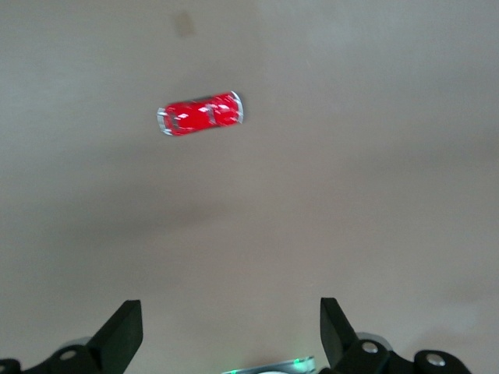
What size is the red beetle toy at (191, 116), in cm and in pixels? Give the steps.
Actual size ≈ 12.6 cm
Edge pixels: (158, 123), (242, 106)
Size in the image = √((242 - 158)² + (123 - 106)²) = 86 px
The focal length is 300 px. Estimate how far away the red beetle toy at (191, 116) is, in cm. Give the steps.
Distance from the camera = focal length · actual size / size in the image = 300 · 12.6 / 86 = 44.0 cm
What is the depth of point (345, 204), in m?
0.505
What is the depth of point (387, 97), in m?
0.448
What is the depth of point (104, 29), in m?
0.397
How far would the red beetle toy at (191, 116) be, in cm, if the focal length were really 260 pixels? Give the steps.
Distance from the camera = focal length · actual size / size in the image = 260 · 12.6 / 86 = 38.1 cm
